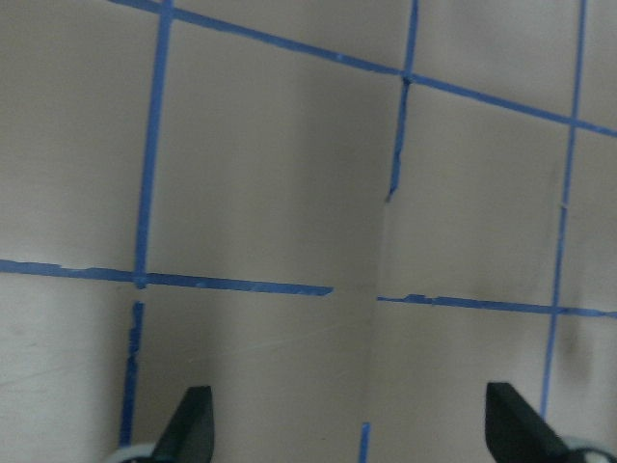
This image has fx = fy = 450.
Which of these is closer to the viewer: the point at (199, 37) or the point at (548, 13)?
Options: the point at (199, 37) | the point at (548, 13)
the point at (199, 37)
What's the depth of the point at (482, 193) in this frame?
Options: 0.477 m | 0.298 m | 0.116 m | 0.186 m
0.477 m
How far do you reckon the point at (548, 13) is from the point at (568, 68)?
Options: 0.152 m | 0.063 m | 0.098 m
0.063 m
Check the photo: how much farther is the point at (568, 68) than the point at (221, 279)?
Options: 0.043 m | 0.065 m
0.065 m
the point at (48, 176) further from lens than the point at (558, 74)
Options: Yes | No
No
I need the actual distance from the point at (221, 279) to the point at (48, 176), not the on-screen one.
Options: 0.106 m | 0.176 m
0.176 m
